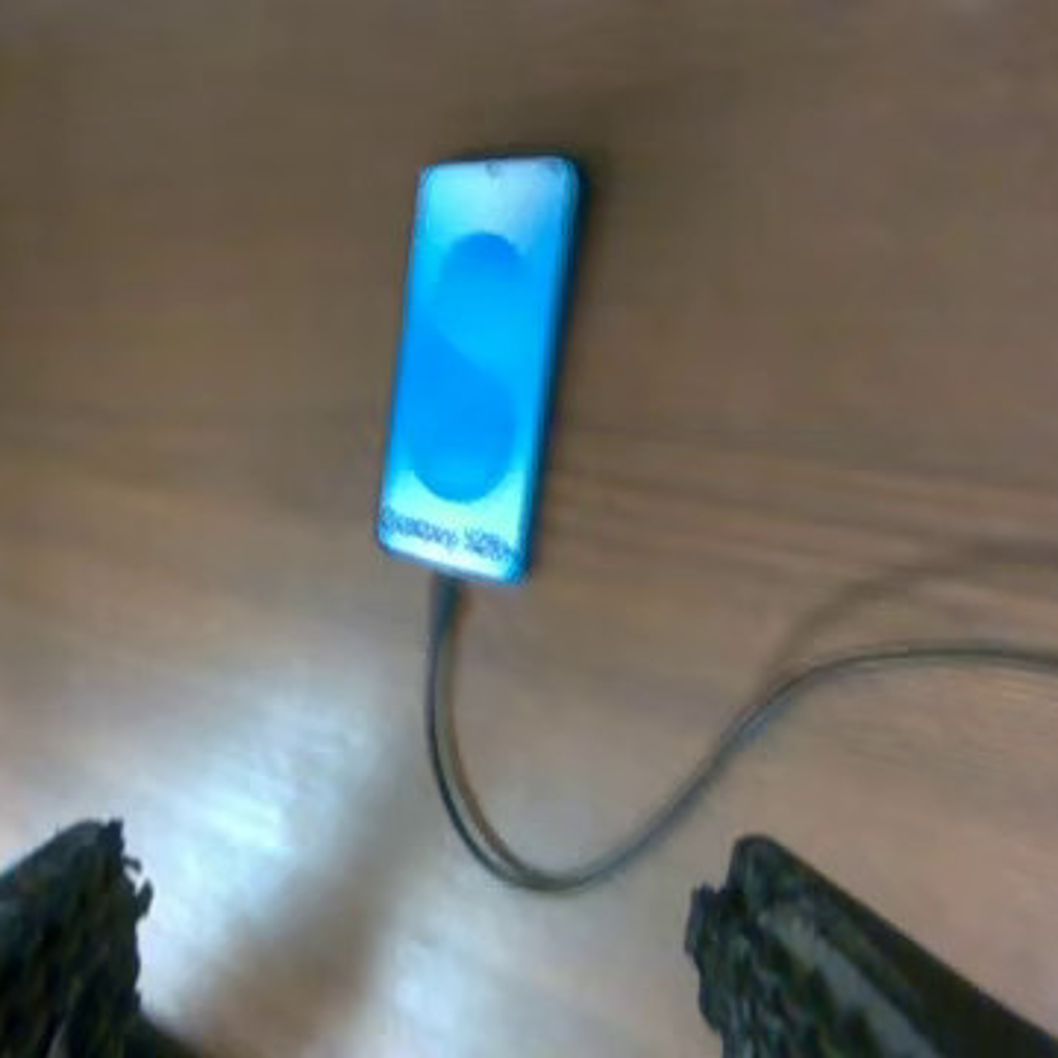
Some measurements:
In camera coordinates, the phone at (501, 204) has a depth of 36.2 cm.
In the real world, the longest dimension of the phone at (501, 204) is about 15.9 cm.
